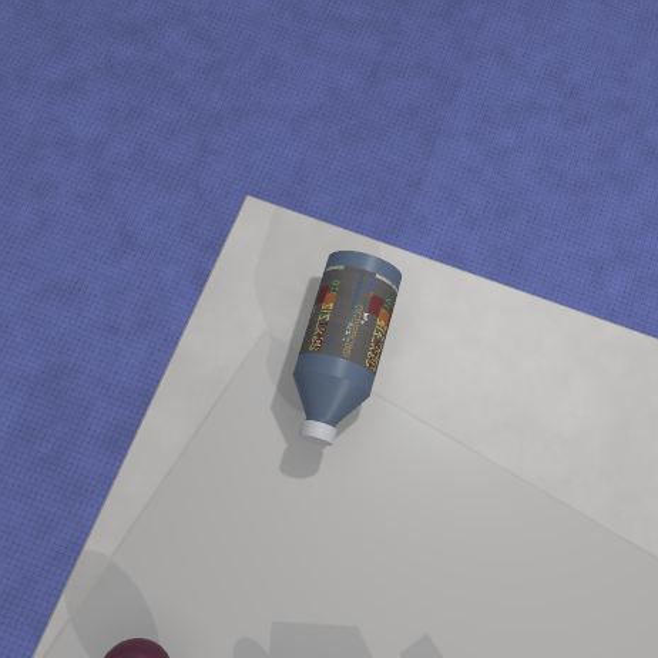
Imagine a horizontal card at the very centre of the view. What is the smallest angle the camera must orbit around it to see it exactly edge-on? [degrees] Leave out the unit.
71

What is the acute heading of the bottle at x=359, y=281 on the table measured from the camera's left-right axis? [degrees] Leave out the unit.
74

